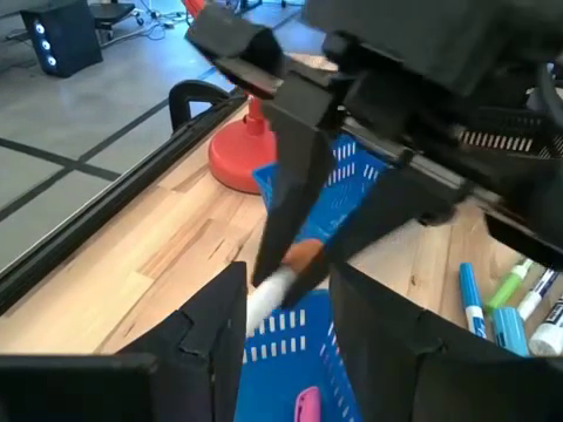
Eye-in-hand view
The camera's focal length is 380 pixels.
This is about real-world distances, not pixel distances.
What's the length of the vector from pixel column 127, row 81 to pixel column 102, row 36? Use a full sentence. The distance from pixel column 127, row 81 to pixel column 102, row 36 is 1.051 m.
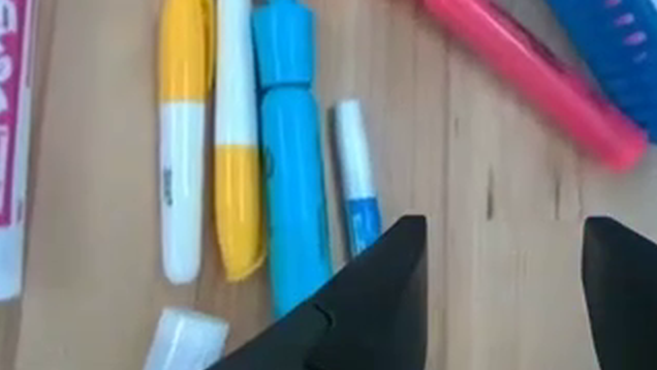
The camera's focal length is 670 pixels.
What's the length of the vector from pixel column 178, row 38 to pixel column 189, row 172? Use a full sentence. The distance from pixel column 178, row 38 to pixel column 189, row 172 is 0.038 m.
